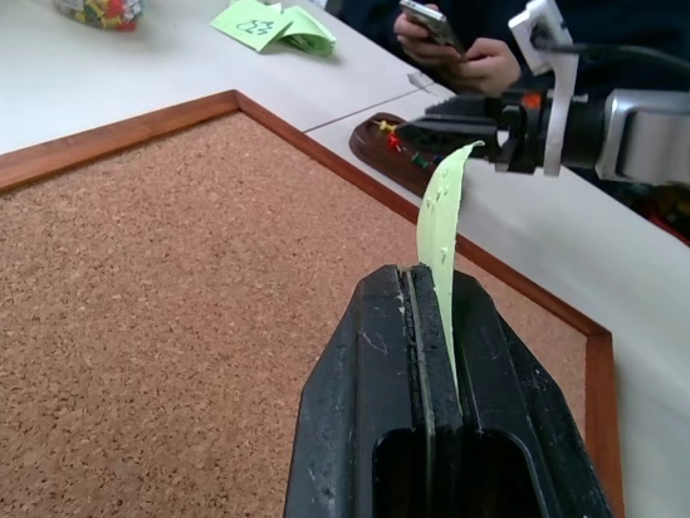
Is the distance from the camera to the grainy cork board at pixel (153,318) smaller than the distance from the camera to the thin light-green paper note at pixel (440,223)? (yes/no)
no
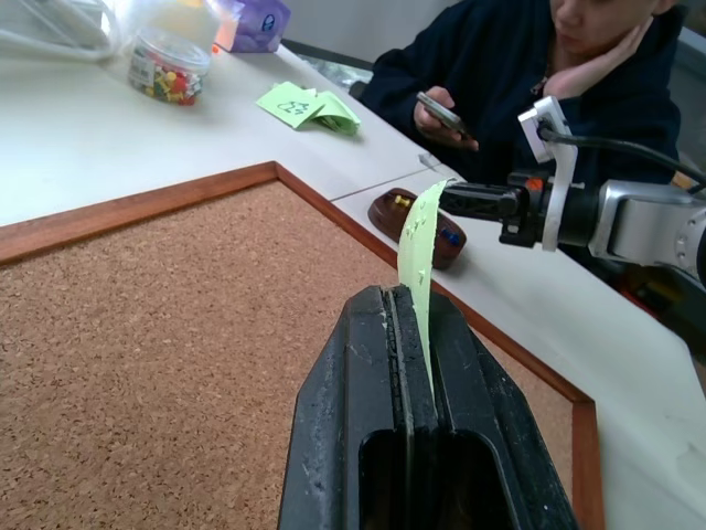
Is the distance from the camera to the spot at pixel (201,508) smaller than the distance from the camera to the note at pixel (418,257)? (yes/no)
no
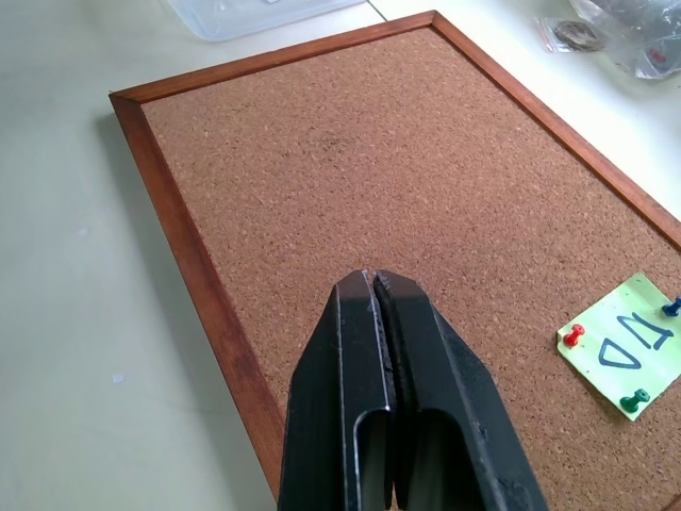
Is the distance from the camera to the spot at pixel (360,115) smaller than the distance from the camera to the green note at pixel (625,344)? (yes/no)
no
